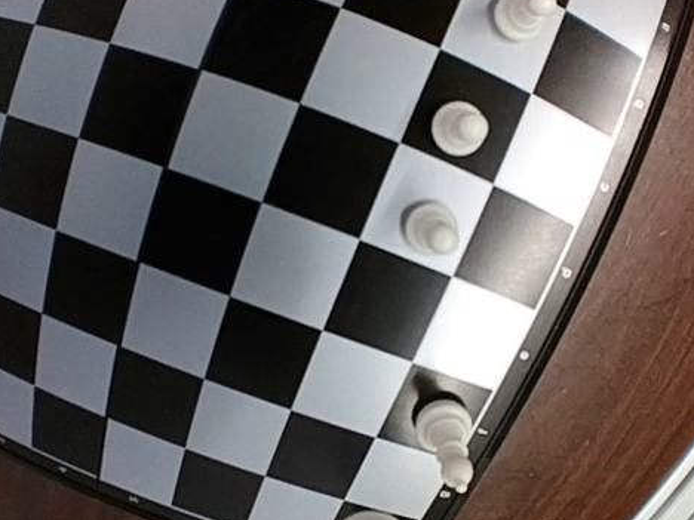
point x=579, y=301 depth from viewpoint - 158 millimeters
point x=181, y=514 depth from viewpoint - 176 millimeters
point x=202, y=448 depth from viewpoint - 168 millimeters
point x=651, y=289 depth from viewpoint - 173 millimeters
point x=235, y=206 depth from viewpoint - 148 millimeters
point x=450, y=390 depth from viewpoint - 163 millimeters
